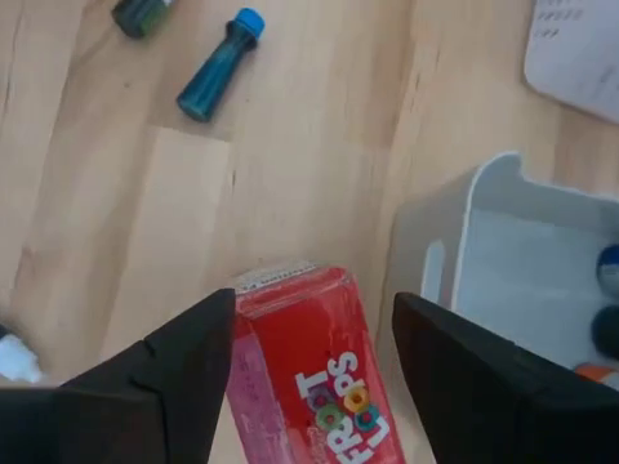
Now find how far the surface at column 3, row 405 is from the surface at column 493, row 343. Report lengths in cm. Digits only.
7.3
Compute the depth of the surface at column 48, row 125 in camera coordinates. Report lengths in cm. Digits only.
20.9
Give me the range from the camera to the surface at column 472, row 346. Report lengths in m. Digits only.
0.075
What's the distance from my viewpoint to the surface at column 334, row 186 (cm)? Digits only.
24.4
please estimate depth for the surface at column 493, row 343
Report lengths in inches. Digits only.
3.0
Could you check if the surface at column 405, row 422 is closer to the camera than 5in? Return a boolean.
false
